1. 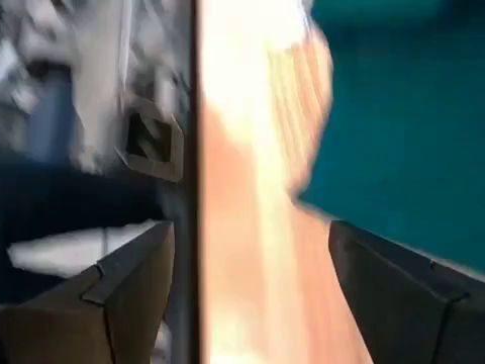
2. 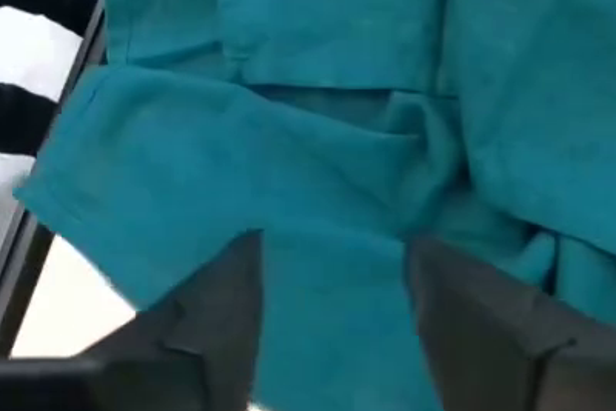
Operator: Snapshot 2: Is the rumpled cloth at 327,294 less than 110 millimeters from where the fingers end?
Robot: Yes.
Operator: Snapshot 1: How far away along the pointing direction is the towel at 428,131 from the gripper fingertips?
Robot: 36 millimeters.
